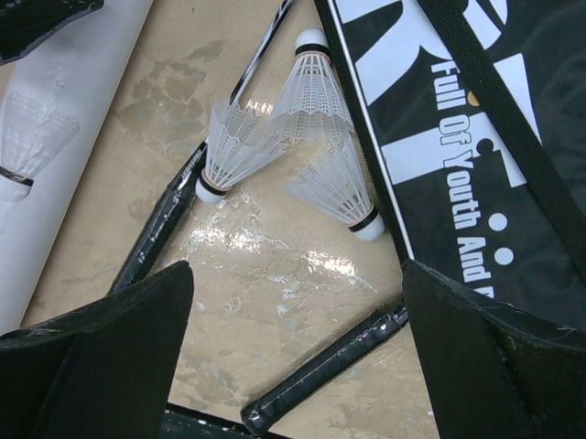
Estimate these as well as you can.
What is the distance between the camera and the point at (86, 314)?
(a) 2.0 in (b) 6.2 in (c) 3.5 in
(c) 3.5 in
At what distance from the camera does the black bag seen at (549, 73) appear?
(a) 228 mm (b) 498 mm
(a) 228 mm
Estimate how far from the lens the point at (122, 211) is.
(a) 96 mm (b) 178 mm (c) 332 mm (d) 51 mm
(c) 332 mm
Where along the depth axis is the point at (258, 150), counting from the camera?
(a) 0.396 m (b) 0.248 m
(b) 0.248 m
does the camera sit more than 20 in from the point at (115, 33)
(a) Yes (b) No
(b) No
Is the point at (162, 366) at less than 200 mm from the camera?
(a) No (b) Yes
(b) Yes
